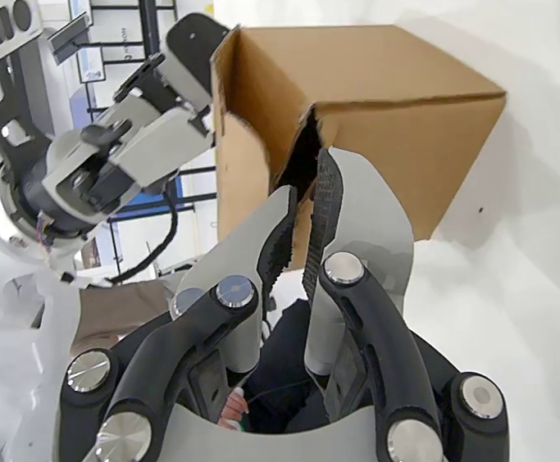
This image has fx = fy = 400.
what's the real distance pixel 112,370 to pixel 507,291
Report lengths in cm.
Somewhere around 14.9 centimeters.
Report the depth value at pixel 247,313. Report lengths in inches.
Its depth is about 3.2 inches.
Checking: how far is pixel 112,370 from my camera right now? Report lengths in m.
It's about 0.075 meters away.
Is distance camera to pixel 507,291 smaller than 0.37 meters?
Yes.
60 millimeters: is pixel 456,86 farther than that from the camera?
Yes.
